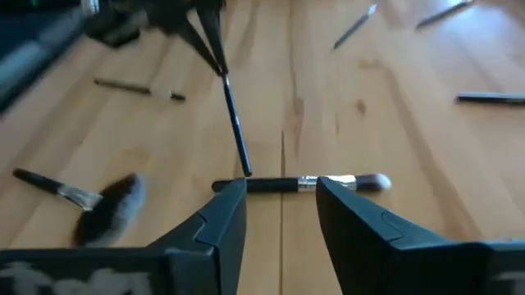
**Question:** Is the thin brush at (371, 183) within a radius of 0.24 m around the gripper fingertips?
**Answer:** Yes.

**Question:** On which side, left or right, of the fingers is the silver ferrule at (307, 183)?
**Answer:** Right.

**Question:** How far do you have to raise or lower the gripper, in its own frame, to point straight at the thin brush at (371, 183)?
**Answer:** Down by 0.049 m.

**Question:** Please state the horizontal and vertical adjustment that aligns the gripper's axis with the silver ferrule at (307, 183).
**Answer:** Right by 0.028 m and down by 0.054 m.

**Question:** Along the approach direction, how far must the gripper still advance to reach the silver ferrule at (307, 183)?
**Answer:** 0.105 m.

